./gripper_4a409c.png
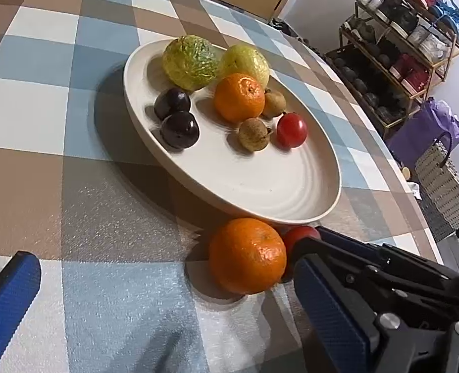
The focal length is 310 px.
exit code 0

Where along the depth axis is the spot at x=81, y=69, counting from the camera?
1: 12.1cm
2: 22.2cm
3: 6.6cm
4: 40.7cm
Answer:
2
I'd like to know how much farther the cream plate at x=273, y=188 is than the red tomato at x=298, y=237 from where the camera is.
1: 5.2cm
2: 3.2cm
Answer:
1
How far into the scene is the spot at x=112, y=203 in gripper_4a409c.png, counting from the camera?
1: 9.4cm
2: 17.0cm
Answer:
2
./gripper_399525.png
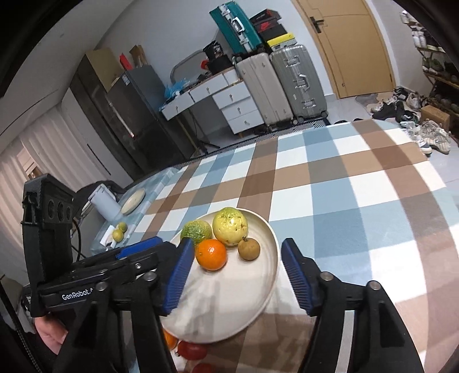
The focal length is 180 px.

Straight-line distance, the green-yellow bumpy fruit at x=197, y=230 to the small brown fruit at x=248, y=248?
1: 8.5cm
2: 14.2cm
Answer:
1
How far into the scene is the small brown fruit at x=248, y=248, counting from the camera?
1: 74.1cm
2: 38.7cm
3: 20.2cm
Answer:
3
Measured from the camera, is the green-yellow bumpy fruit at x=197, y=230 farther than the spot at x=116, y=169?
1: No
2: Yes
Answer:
1
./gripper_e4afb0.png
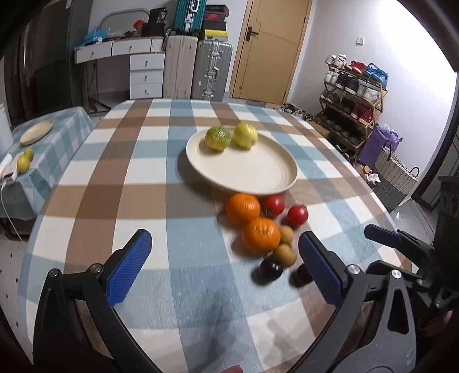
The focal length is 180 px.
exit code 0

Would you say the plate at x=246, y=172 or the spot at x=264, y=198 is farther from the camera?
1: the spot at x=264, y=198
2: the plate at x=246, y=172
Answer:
2
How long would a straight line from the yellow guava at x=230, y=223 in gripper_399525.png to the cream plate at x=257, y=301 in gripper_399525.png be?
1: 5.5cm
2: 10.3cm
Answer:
2
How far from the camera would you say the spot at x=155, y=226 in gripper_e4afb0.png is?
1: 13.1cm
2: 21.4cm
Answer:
2
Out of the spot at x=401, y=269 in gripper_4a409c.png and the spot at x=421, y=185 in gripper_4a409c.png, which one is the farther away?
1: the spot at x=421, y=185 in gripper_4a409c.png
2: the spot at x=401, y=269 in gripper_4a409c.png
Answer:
1
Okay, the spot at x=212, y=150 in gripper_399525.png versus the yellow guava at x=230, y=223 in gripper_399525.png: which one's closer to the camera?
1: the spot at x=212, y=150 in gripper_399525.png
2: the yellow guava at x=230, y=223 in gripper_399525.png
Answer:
2
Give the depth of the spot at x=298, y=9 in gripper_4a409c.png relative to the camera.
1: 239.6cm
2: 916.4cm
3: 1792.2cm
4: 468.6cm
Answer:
1
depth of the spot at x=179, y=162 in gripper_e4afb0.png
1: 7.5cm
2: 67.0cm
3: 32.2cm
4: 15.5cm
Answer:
3
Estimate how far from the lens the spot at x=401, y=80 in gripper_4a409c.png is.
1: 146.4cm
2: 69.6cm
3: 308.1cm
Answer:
1
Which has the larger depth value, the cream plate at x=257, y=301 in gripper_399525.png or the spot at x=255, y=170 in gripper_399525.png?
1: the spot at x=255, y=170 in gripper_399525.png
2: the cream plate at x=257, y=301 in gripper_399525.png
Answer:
1
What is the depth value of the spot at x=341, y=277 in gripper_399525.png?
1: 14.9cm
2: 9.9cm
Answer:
1
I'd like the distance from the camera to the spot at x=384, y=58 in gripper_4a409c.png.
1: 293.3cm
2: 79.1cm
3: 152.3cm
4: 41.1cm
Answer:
3
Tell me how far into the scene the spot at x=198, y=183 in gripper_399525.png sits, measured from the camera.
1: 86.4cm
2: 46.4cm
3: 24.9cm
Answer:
2
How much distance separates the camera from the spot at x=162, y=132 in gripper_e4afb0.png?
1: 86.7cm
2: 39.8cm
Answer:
2
